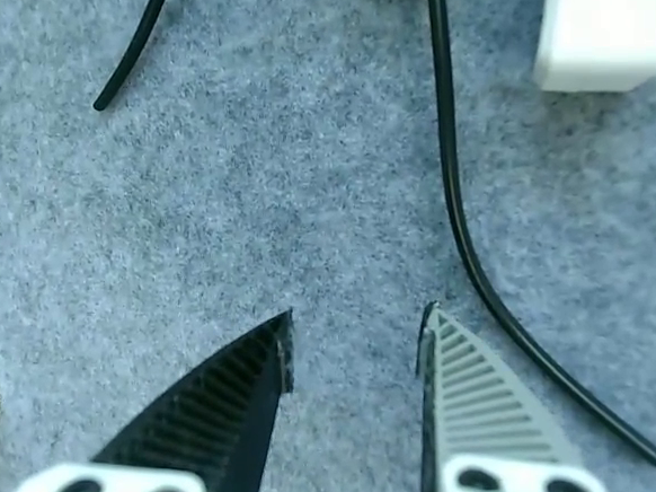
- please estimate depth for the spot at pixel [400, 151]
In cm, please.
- about 13.8 cm
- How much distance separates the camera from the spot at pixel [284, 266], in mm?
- about 164 mm
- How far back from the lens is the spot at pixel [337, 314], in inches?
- about 6.2 in
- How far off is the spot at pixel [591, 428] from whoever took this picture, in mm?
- about 127 mm
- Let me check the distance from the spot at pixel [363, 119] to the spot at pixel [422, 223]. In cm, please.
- about 3.3 cm
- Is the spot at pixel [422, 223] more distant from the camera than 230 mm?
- no
